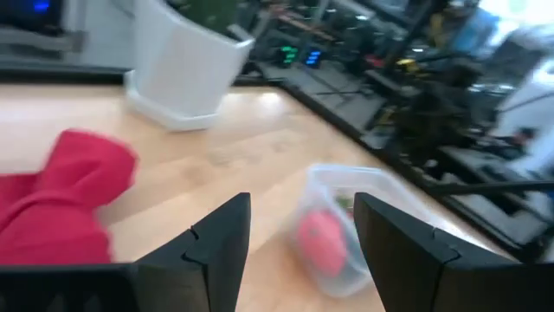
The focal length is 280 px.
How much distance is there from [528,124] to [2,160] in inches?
161.92

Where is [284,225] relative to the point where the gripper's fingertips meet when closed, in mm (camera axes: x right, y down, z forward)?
(-4, 59, 218)

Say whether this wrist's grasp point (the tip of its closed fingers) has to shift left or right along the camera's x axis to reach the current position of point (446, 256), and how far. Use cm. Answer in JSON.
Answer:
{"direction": "right", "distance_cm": 2.6}

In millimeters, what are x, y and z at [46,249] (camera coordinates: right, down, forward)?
(-116, 45, 139)

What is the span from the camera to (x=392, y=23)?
12.511 feet

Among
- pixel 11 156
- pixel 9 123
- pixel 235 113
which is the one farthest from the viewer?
pixel 235 113

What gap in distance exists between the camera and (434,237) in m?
0.068

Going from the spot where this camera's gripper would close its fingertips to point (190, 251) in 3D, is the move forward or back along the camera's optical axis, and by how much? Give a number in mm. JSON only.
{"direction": "back", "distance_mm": 47}

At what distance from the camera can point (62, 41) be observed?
158.9 cm

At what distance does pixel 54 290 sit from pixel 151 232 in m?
0.222

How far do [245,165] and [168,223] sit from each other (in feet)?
0.521

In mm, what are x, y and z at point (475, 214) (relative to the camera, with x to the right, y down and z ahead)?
(477, 135, 674)

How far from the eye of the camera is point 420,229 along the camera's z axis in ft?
0.239

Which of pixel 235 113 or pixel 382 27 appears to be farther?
pixel 382 27

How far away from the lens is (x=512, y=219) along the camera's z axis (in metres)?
0.780

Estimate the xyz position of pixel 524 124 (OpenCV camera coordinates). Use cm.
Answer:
(270.7, -38.1, 306.4)

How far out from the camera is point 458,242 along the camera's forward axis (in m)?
0.066

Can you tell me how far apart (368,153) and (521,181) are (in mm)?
329

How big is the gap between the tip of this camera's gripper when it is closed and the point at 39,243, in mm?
135

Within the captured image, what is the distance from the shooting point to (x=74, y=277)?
34 millimetres

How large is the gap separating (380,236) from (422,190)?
27.26 inches

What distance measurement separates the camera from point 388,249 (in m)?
0.080

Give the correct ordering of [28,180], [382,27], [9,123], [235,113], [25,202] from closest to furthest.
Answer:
[25,202], [28,180], [9,123], [235,113], [382,27]

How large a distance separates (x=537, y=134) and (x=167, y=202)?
4.022 meters

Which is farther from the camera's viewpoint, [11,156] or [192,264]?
[11,156]

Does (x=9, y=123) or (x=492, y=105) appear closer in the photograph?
(x=9, y=123)

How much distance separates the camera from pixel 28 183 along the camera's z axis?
0.614 ft
